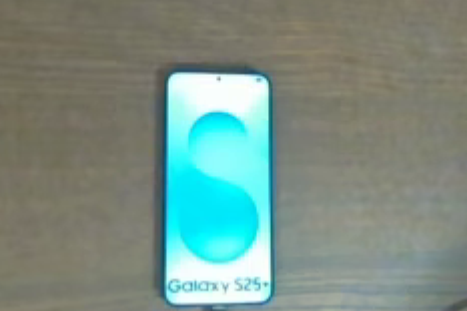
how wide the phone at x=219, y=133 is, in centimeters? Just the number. 7.6
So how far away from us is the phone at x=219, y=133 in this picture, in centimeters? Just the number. 45.2
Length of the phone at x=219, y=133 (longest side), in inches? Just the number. 6.2
